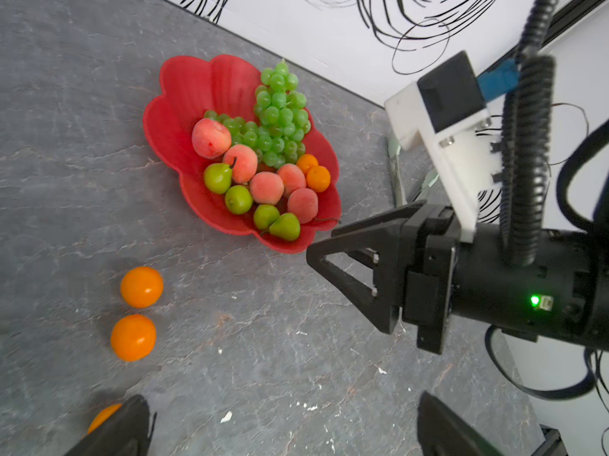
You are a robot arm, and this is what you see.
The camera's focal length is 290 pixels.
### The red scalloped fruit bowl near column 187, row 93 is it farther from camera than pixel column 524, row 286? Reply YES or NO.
YES

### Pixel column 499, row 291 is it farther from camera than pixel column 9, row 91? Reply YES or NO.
NO

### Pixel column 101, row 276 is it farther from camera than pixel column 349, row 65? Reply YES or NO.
NO

